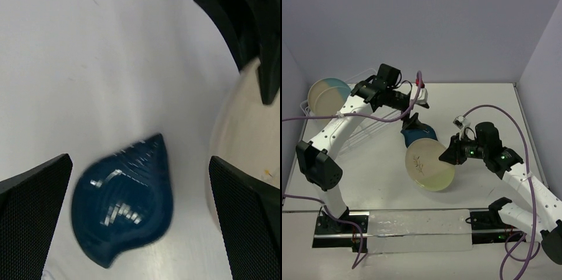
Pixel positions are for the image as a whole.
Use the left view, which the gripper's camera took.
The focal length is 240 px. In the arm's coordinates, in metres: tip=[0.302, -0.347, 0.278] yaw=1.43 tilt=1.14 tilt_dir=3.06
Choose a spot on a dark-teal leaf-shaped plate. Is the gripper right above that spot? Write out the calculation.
Dark-teal leaf-shaped plate: at (121, 208)
Going straight down, the gripper lands at: (166, 181)
Gap right in the picture ≈ -0.069 m
Gap up in the picture ≈ -0.041 m
Picture right, in the arm's axes = (cos(yaw), sin(yaw)) = (cos(1.43), sin(1.43)) = (0.140, 0.990)
Picture up, in the arm's axes = (-sin(yaw), cos(yaw)) = (-0.990, 0.140)
Move = gap right * picture right + gap up * picture up = -0.069 * (0.140, 0.990) + (-0.041) * (-0.990, 0.140) = (0.031, -0.074) m
Target = tip + move = (0.302, -0.347) + (0.031, -0.074) = (0.333, -0.421) m
Length of the move = sqrt(0.031^2 + (-0.074)^2) = 0.080 m
Lined up (within 0.02 m)? 0.080 >= 0.02, so no
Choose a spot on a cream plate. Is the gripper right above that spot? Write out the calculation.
Cream plate: at (261, 143)
Going straight down, the gripper lands at: (166, 181)
Gap right in the picture ≈ 0.102 m
Gap up in the picture ≈ 0.030 m
Picture right, in the arm's axes = (cos(yaw), sin(yaw)) = (cos(1.43), sin(1.43)) = (0.140, 0.990)
Picture up, in the arm's axes = (-sin(yaw), cos(yaw)) = (-0.990, 0.140)
Move = gap right * picture right + gap up * picture up = 0.102 * (0.140, 0.990) + 0.030 * (-0.990, 0.140) = (-0.015, 0.105) m
Target = tip + move = (0.302, -0.347) + (-0.015, 0.105) = (0.287, -0.242) m
Length of the move = sqrt((-0.015)^2 + 0.105^2) = 0.106 m
Lined up (within 0.02 m)? 0.106 >= 0.02, so no
